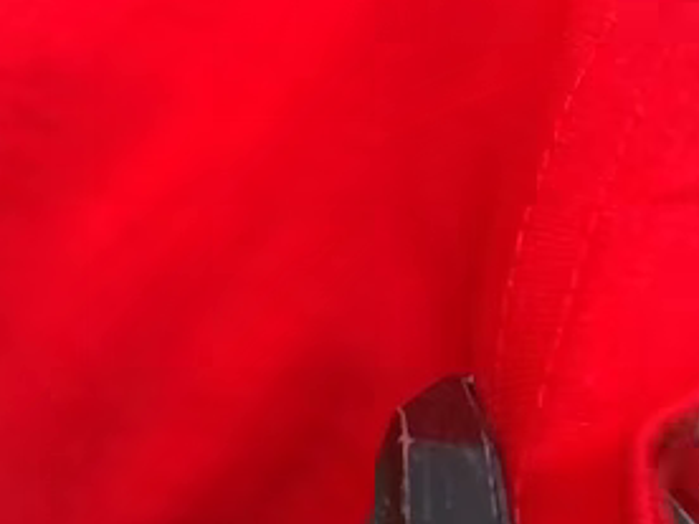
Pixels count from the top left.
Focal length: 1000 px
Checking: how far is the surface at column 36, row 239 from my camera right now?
Around 130 mm

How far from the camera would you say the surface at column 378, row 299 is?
Around 112 mm

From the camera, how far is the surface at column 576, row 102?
Around 99 mm

